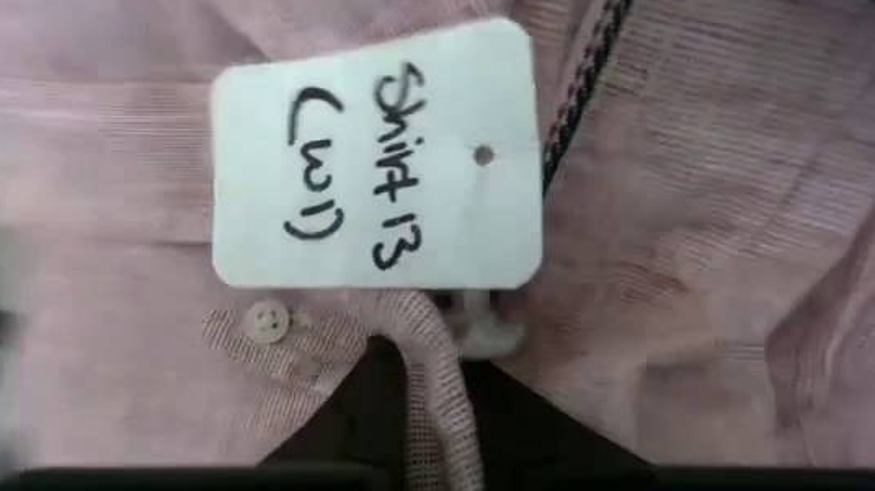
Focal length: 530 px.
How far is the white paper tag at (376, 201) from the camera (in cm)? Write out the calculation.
Physical size ~ 4.0 cm
Endpoints: (373, 44), (379, 288)
Size in pixels = sqrt((379 - 373)**2 + (288 - 44)**2) = 244 px
Depth = focal length * physical size / size in pixels = 530 * 4.0 / 244 = 8.7 cm
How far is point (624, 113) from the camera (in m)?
0.097
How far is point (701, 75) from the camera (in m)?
0.094
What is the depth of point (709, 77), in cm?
9.4
